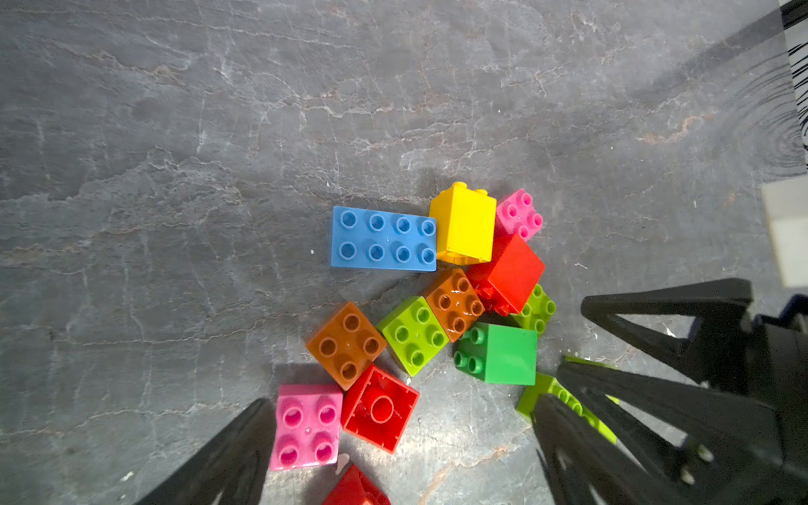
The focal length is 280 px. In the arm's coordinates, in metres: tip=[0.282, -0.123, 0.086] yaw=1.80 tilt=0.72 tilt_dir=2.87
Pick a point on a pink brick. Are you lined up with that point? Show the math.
Pink brick: at (306, 426)
Where the gripper would land, going straight down: (357, 372)
Offset right in the image ≈ -0.025 m
Offset up in the image ≈ -0.022 m
Image right, in the arm's axes = (cos(yaw), sin(yaw)) = (cos(1.80), sin(1.80)) = (-0.227, 0.974)
Image up, in the arm's axes = (-sin(yaw), cos(yaw)) = (-0.974, -0.227)
Move = offset right × image right + offset up × image up = -0.025 × (-0.227, 0.974) + (-0.022) × (-0.974, -0.227) = (0.027, -0.019) m
Goal = tip + move = (0.282, -0.123) + (0.027, -0.019) = (0.309, -0.142) m
Distance to move = √(0.027² + (-0.019)²) = 0.033 m
Lined up (within 0.02 m)? 0.033 ≥ 0.02, so no
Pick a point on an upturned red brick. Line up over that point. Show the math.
Upturned red brick: at (379, 408)
Where the gripper would land, going straight down: (357, 372)
Offset right in the image ≈ 0.012 m
Offset up in the image ≈ -0.019 m
Image right, in the arm's axes = (cos(yaw), sin(yaw)) = (cos(1.80), sin(1.80)) = (-0.227, 0.974)
Image up, in the arm's axes = (-sin(yaw), cos(yaw)) = (-0.974, -0.227)
Move = offset right × image right + offset up × image up = 0.012 × (-0.227, 0.974) + (-0.019) × (-0.974, -0.227) = (0.016, 0.016) m
Goal = tip + move = (0.282, -0.123) + (0.016, 0.016) = (0.298, -0.107) m
Distance to move = √(0.016² + 0.016²) = 0.023 m
Lined up to begin with (within 0.02 m)? 0.023 ≥ 0.02, so no
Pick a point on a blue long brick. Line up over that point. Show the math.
Blue long brick: at (384, 238)
Where the gripper would land, going straight down: (357, 372)
Offset right in the image ≈ 0.013 m
Offset up in the image ≈ 0.068 m
Image right, in the arm's axes = (cos(yaw), sin(yaw)) = (cos(1.80), sin(1.80)) = (-0.227, 0.974)
Image up, in the arm's axes = (-sin(yaw), cos(yaw)) = (-0.974, -0.227)
Move = offset right × image right + offset up × image up = 0.013 × (-0.227, 0.974) + 0.068 × (-0.974, -0.227) = (-0.069, -0.003) m
Goal = tip + move = (0.282, -0.123) + (-0.069, -0.003) = (0.213, -0.126) m
Distance to move = √((-0.069)² + (-0.003)²) = 0.069 m
Lined up to begin with (within 0.02 m)? 0.069 ≥ 0.02, so no
